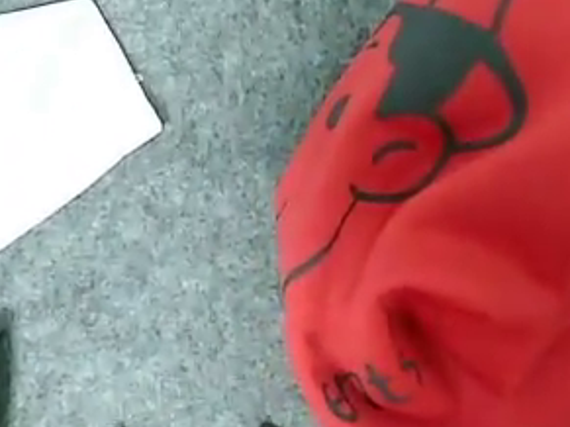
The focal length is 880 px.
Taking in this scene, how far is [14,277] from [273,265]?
7.6 cm

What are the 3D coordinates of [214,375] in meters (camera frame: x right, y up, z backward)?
(-0.020, -0.047, -0.252)

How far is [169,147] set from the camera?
0.255 m

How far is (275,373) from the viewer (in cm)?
25.3

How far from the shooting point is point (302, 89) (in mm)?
257

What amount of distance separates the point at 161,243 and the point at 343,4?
84mm

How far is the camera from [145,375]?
0.824ft

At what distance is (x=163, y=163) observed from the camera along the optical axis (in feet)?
0.837

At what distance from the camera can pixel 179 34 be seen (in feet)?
0.843

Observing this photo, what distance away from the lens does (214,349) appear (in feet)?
0.829

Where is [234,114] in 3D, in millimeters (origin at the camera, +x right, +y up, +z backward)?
(-15, 28, -256)

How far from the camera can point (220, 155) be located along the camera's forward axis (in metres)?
0.256

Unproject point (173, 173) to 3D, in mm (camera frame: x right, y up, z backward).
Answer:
(-32, 12, -255)

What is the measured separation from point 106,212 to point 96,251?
1.2cm

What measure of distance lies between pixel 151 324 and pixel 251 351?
0.099 feet

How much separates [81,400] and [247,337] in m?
0.052

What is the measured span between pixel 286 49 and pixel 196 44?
0.084 feet

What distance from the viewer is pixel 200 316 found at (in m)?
0.253
